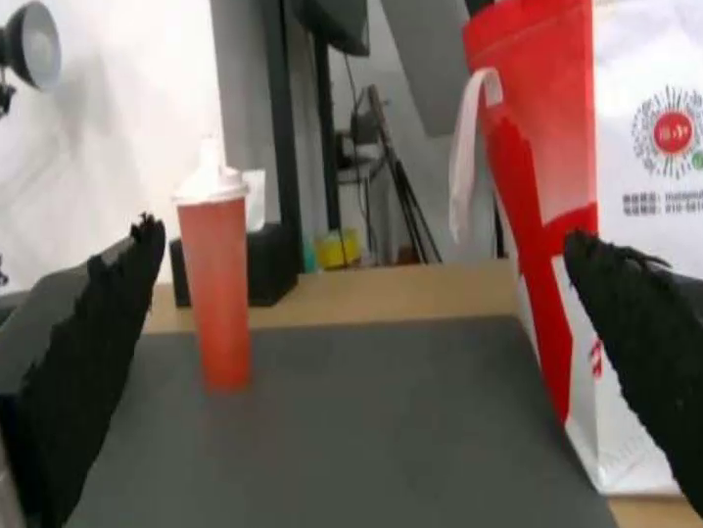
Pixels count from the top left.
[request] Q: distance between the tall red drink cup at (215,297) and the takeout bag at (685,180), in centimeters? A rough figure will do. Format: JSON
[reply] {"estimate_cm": 44}
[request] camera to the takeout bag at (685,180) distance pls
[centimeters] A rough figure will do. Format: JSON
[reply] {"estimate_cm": 33}
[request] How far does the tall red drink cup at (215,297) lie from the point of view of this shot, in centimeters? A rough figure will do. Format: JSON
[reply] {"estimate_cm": 53}
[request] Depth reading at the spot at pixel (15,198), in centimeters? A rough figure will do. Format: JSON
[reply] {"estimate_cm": 111}
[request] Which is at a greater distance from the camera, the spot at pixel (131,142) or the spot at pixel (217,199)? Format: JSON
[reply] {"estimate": "spot at pixel (131,142)"}
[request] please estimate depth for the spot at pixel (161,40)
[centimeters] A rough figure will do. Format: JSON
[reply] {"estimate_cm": 99}
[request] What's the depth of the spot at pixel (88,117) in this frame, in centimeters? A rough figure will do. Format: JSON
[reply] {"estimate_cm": 105}
